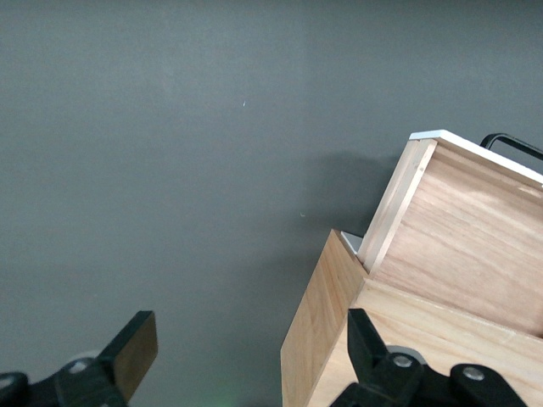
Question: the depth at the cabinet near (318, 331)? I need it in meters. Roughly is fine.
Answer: That's 0.45 meters.

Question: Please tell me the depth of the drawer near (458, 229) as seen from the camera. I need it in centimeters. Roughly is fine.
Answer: Approximately 45 centimeters.

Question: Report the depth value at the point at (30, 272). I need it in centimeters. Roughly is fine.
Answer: Approximately 59 centimeters.

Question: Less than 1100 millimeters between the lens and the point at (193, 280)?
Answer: yes

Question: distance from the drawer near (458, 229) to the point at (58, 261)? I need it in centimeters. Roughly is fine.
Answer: It comes to 66 centimeters.

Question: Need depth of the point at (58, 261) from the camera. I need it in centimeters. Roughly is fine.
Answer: I'd estimate 58 centimeters.

